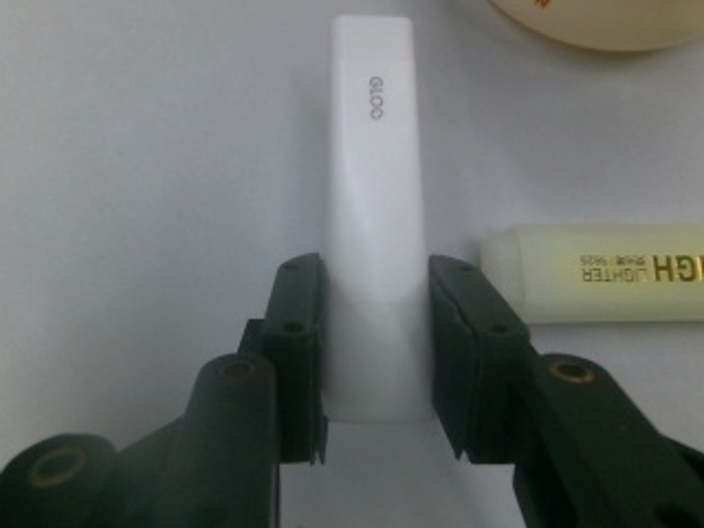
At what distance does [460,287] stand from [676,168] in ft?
0.32

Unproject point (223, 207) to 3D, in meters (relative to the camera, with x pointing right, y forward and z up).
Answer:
(-0.037, 0.136, 0.016)

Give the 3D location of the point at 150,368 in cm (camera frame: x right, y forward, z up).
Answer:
(-5.5, 12.8, -2.9)

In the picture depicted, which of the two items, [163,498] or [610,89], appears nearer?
[163,498]

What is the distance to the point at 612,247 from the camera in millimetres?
121

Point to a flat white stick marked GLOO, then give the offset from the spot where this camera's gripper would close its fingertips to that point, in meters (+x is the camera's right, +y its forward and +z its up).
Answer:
(372, 207), offset (0.000, -0.029, 0.016)

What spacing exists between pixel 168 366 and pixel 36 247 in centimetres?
5.3

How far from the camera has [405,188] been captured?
0.08m

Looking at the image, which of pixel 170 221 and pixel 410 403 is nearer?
pixel 410 403

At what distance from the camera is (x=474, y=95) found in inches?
5.61

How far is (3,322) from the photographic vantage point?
0.13 meters

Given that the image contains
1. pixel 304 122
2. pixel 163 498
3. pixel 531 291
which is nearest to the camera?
pixel 163 498

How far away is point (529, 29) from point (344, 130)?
94mm

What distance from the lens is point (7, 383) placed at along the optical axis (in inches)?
4.99

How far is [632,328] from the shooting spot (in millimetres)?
131

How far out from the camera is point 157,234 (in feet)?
0.44

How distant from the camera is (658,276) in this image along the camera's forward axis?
0.12m

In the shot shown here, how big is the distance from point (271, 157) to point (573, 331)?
9.7 cm

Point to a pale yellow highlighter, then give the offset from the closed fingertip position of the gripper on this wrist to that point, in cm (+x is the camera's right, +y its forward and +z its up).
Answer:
(645, 271), offset (6.8, 0.7, 0.4)
